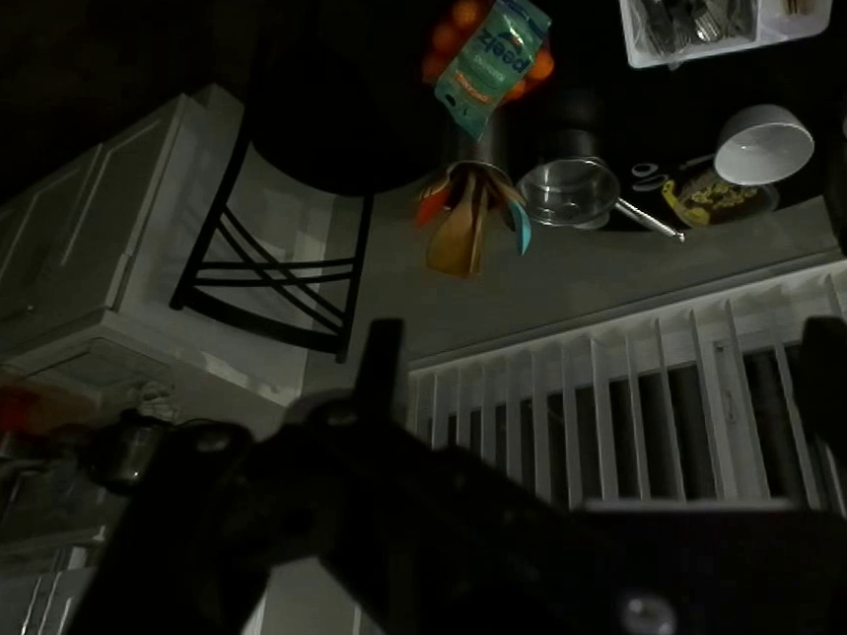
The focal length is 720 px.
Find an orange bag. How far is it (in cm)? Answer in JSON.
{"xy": [488, 63], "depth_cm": 119.1}
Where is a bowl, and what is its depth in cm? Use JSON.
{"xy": [763, 144], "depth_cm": 130.1}
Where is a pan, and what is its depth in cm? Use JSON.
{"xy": [569, 190], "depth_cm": 148.1}
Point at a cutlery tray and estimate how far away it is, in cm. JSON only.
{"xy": [759, 19], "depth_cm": 106.0}
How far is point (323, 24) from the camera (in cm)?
138.8
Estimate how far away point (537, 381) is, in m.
1.887
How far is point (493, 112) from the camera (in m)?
1.334
